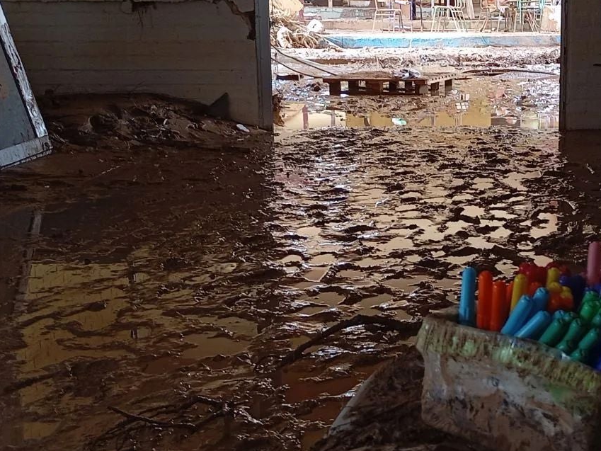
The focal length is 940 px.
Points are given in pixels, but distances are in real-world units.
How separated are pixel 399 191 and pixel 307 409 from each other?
2.96 m

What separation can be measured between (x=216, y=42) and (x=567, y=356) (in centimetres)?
690

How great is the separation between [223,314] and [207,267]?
2.12 ft

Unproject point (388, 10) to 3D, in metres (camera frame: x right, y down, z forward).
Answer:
(2.03, -4.96, 21.63)

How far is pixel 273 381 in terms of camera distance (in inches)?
116

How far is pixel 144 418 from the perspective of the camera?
2731 mm

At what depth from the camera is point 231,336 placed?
11.0ft

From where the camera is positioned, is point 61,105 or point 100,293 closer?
point 100,293

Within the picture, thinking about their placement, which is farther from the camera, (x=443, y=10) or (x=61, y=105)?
(x=443, y=10)

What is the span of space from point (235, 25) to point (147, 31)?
0.75m

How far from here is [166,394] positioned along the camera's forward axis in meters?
2.90

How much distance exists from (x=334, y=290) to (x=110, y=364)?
0.97 m

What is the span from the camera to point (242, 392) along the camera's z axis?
9.42 ft

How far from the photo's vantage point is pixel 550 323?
65.6 inches

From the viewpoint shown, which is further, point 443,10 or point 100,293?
point 443,10

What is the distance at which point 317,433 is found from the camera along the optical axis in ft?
8.44

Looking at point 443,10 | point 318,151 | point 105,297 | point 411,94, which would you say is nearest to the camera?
point 105,297

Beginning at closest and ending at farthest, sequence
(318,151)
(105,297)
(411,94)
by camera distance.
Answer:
(105,297)
(318,151)
(411,94)

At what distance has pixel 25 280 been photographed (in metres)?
4.16

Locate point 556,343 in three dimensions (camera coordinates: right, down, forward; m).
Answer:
(0.45, 0.21, 1.64)

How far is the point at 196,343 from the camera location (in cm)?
330

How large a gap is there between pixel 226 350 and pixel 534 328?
1.71 m

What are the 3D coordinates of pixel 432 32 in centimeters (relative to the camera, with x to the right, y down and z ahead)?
(273, -401, 1934)
